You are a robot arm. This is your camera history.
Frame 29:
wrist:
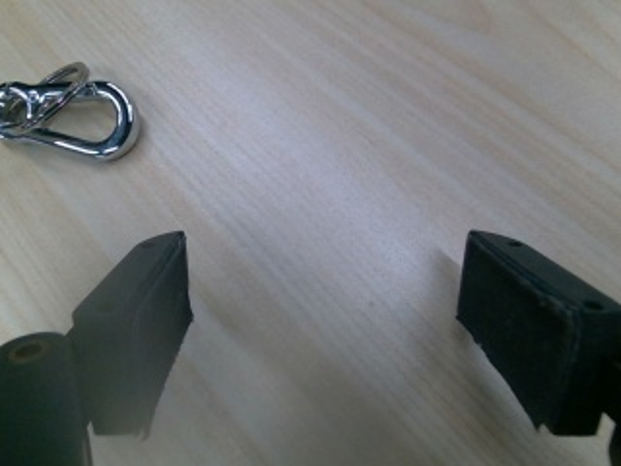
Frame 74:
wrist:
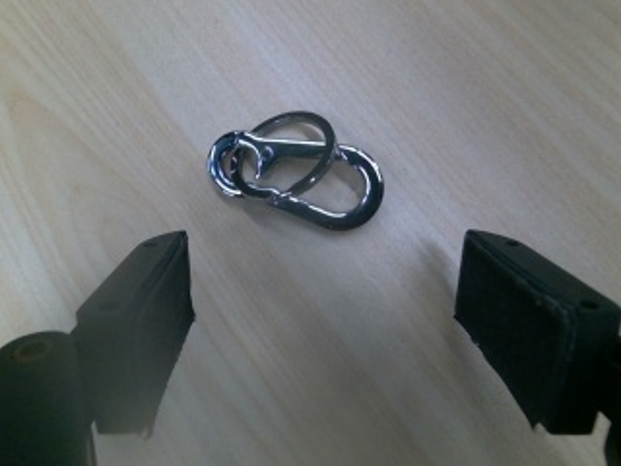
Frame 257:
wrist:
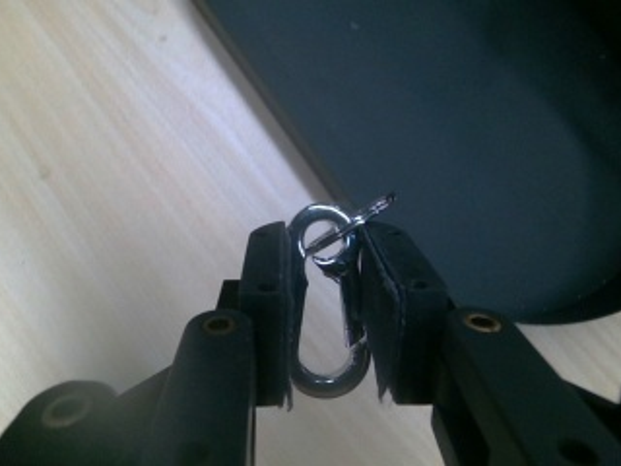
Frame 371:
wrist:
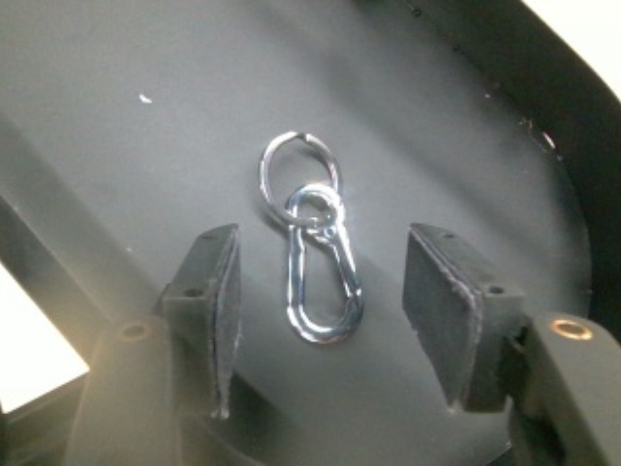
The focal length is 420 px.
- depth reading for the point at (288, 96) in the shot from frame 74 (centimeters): 13
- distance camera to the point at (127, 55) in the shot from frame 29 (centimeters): 14
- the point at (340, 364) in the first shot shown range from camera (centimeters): 11
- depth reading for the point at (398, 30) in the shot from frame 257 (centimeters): 20
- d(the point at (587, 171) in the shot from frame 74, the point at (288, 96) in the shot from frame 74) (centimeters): 9
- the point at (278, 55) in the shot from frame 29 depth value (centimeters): 13
